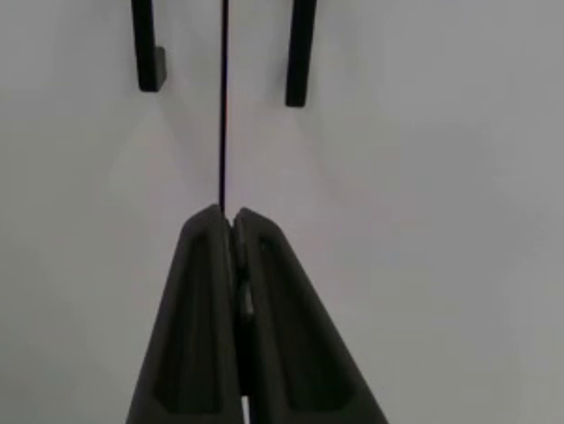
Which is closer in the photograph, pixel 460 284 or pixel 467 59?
pixel 467 59

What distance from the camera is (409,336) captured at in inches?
18.69

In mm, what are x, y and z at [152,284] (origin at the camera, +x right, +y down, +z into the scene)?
(-98, 54, 447)

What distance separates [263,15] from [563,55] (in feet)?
0.514

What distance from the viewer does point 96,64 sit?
0.347 m

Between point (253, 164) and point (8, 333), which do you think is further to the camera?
point (8, 333)

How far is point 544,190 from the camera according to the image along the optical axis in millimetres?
394

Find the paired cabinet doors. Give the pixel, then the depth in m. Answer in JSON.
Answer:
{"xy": [493, 244], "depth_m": 0.420}

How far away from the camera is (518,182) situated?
39.2 centimetres

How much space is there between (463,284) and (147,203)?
22.4 cm

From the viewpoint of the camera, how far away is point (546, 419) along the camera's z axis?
0.520 m

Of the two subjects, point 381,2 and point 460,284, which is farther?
point 460,284

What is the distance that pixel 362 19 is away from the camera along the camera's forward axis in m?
0.334

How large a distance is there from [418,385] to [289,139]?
24.7 centimetres

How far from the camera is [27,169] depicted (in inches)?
15.34

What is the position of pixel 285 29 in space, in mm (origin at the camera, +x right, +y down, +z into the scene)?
(0, -98, 338)

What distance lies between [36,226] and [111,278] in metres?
0.068

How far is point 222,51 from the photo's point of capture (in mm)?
346
